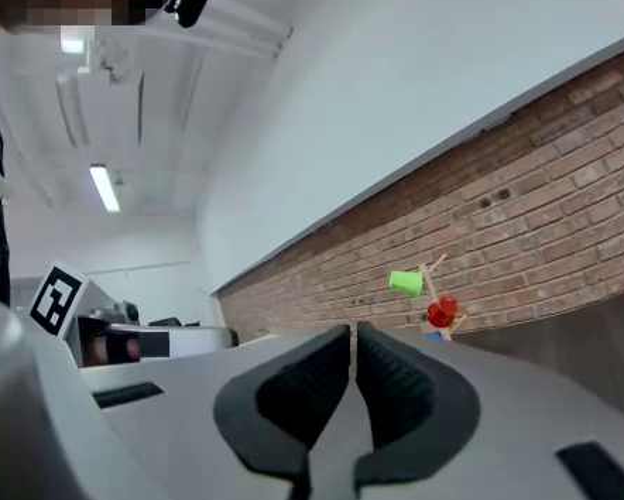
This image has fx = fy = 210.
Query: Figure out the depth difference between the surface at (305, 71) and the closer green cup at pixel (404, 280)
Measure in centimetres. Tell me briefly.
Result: The surface at (305, 71) sits 49.8 centimeters further back.
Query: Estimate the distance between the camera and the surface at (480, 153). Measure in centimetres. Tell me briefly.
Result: About 54.6 centimeters.
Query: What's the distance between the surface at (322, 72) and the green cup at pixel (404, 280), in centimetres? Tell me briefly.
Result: ~112.3 centimeters
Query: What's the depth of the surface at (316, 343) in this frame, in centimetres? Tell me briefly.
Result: Maybe 9.3 centimeters.
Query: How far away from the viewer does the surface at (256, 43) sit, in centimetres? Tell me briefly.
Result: Around 117.3 centimeters.
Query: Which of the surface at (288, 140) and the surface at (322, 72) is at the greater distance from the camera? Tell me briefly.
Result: The surface at (288, 140) is further away.
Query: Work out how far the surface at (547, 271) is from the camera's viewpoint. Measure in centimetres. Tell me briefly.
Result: Roughly 43.5 centimeters from the viewpoint.
